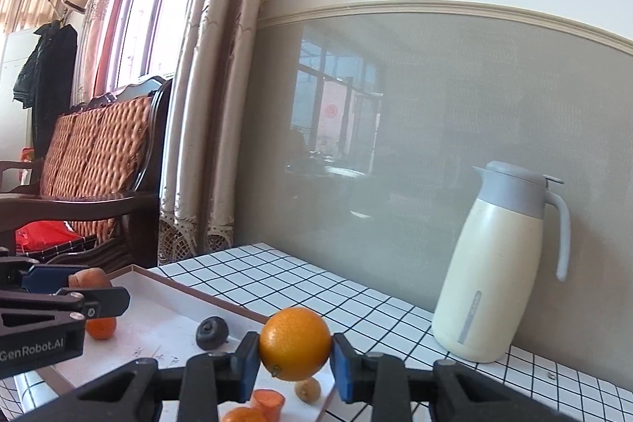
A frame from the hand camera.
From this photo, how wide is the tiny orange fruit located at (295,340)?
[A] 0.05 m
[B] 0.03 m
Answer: [B] 0.03 m
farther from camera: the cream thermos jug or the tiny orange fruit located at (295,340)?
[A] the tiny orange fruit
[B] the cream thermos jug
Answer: [B] the cream thermos jug
